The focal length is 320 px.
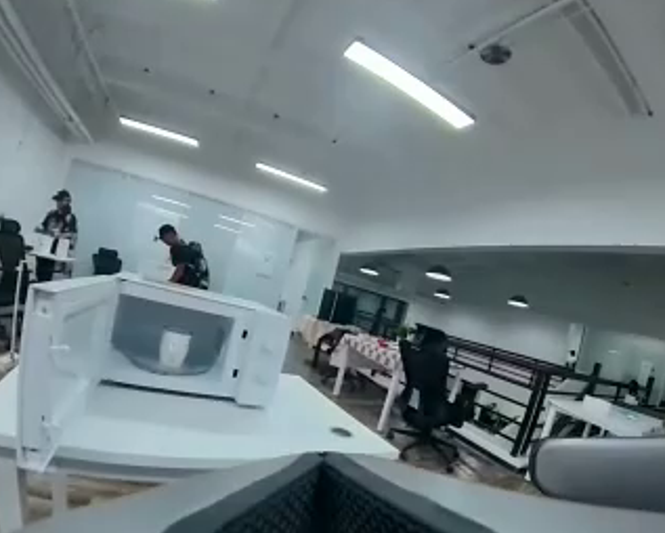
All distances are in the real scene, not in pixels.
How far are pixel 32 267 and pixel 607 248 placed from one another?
5954 mm

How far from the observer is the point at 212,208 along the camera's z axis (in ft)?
17.984

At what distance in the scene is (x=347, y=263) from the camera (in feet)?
19.450

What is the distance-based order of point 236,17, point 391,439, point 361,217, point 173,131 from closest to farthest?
point 391,439 → point 236,17 → point 173,131 → point 361,217

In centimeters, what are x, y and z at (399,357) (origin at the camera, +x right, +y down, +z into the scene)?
(60.6, 81.0, 272.1)

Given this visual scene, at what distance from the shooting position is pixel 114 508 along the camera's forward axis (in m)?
0.052

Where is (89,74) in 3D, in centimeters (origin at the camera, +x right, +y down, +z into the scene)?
(-347.3, -290.3, 358.4)

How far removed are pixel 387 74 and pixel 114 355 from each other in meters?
2.468

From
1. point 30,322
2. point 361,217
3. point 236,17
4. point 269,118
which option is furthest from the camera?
point 361,217

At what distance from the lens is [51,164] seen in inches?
155.10

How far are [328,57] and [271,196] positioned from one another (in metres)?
2.998

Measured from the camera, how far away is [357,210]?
19.957 feet

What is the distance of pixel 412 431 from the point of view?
2.549 metres

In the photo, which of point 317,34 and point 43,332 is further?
point 317,34

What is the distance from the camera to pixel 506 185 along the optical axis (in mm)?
3410

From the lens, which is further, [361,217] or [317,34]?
[361,217]

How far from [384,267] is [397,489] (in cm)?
598.9

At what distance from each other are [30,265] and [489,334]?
6.914 metres

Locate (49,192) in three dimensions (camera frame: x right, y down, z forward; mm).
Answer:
(-4539, -1326, 4045)

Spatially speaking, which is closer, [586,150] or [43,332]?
[43,332]

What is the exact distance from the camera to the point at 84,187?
14.940ft

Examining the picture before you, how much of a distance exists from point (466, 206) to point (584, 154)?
1510 millimetres

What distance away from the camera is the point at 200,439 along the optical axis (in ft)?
1.716
